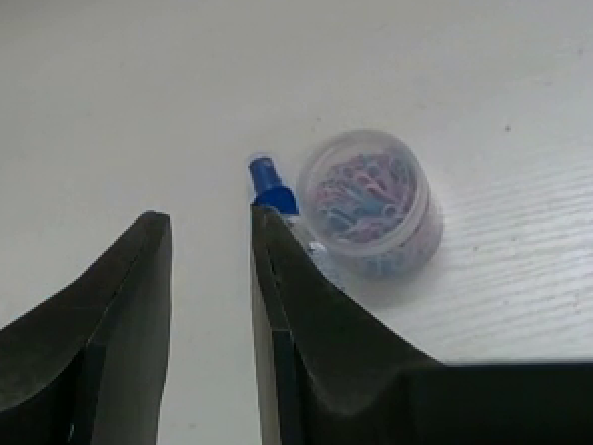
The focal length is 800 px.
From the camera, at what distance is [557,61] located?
1.345ft

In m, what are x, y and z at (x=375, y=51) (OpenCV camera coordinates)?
(0.045, -0.097, 0.445)

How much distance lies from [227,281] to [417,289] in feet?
0.33

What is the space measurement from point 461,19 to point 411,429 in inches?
16.55

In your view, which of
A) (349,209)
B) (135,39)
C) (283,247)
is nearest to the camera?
(283,247)

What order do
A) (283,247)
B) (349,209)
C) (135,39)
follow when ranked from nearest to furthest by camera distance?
(283,247), (349,209), (135,39)

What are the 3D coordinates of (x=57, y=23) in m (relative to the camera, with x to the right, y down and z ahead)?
(-0.167, -0.139, 0.532)

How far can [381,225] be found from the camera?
14.08 inches

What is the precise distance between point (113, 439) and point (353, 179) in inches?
10.76

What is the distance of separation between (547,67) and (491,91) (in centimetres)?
3.0

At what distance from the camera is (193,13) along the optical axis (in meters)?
0.50

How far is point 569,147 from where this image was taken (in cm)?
39.4

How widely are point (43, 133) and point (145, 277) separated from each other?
0.41 m

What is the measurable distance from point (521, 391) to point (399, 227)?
321 millimetres

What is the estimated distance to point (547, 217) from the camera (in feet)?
1.26

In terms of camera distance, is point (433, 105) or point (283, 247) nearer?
point (283, 247)

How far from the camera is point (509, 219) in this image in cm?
39.2

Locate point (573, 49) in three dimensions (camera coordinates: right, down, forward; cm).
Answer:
(14.2, -8.9, 40.9)

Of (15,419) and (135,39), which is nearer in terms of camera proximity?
(15,419)

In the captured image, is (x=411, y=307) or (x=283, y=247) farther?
(x=411, y=307)

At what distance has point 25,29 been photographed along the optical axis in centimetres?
54.0

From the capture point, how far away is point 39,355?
0.08 metres

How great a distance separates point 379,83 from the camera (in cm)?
43.7
